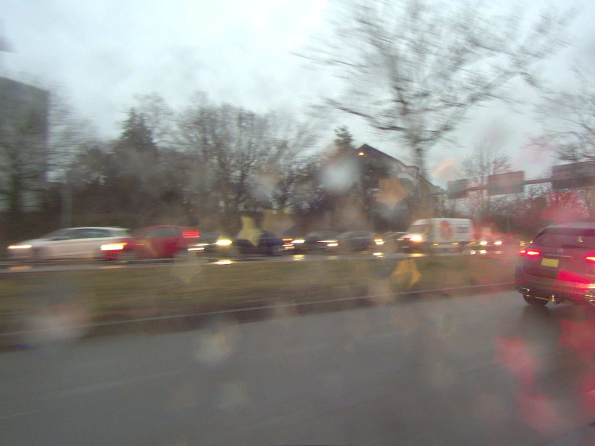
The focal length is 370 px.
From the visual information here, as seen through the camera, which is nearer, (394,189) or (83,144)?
(83,144)

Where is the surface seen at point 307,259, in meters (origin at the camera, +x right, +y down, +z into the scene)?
(0.37, 1.31, 13.48)

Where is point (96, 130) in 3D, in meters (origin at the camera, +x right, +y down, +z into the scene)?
(-15.96, -7.07, 30.01)

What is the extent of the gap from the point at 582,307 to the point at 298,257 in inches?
388

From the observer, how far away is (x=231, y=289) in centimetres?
734

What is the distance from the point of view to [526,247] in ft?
18.8

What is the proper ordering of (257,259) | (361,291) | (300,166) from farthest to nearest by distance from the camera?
(300,166), (257,259), (361,291)

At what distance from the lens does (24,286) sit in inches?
335

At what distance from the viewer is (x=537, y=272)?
18.2 feet

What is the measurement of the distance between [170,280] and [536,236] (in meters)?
8.12

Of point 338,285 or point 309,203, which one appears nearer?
point 338,285

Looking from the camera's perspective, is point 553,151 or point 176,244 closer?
point 176,244

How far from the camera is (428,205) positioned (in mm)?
14591

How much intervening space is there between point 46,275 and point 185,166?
922 inches

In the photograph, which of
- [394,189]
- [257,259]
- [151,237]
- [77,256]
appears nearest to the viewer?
[257,259]

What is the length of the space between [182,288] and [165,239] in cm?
863

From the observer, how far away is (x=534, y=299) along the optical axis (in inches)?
217

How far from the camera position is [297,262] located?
42.7 feet

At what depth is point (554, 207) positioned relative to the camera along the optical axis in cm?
540

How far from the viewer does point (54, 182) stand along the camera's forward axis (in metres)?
33.8

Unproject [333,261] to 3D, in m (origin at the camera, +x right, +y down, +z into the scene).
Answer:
(1.30, 1.36, 13.21)

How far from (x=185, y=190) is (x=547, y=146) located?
3105cm

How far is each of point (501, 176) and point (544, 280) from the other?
35.1 meters
